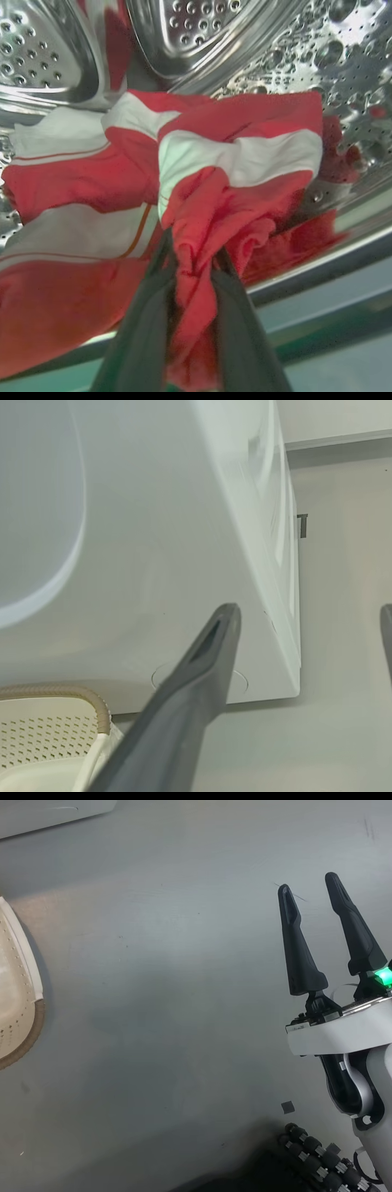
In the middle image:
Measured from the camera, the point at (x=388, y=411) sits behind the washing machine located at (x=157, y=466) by 44.9 cm.
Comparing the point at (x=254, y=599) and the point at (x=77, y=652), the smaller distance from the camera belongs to the point at (x=254, y=599).
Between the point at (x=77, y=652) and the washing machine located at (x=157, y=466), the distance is 23.1 cm.
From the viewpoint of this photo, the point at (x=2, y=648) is 39.5 cm away.
